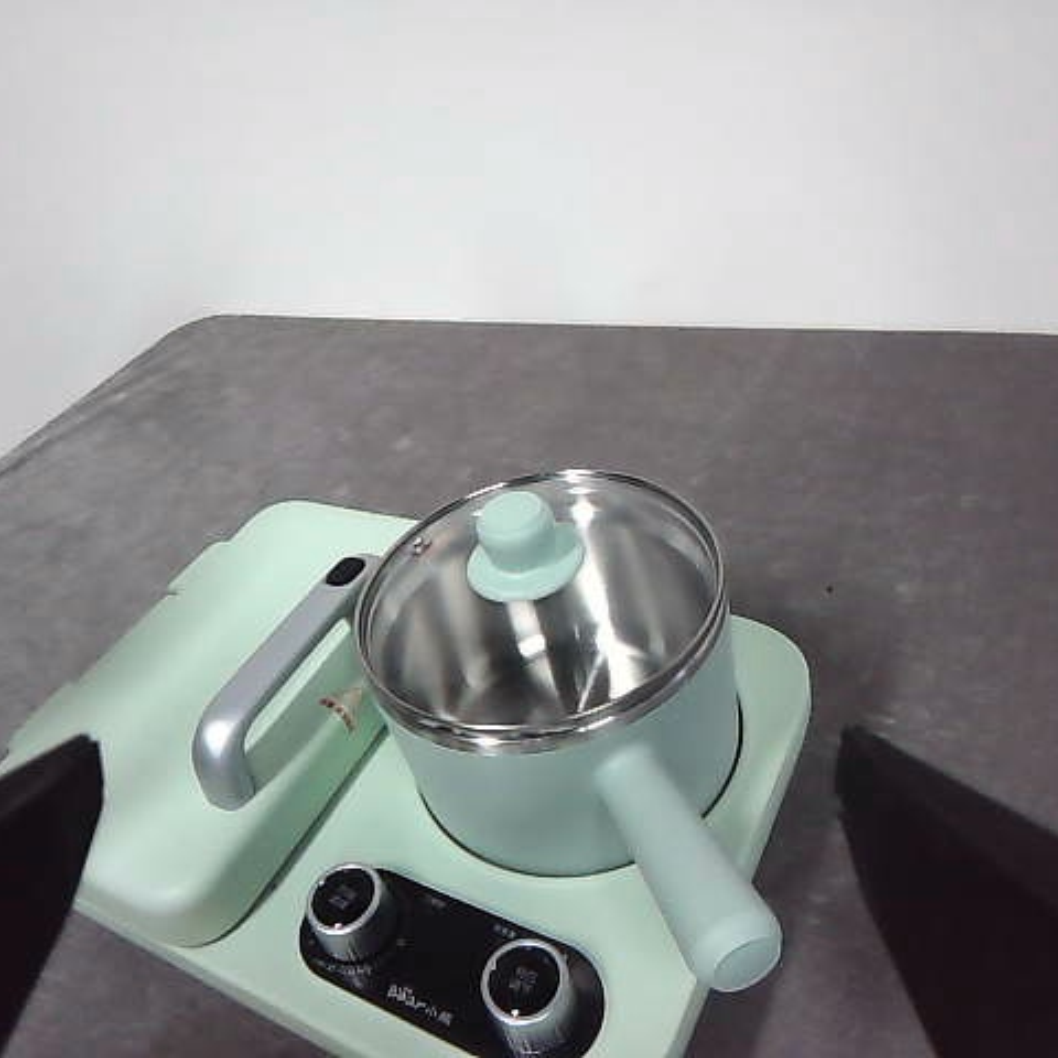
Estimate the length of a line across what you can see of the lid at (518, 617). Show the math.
Real size ~ 15.0 cm
Edge pixels: (367, 668), (716, 551)
Apparent size = sqrt((716 - 367)**2 + (668 - 551)**2) = 368 px
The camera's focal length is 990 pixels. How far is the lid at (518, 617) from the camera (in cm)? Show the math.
Depth = focal length * real size / apparent size = 990 * 15.0 / 368 = 40.4 cm
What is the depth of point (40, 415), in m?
1.45
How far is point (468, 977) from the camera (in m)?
0.38
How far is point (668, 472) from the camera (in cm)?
69.5
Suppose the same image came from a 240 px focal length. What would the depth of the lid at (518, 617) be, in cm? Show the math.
Depth = focal length * real size / apparent size = 240 * 15.0 / 368 = 9.8 cm
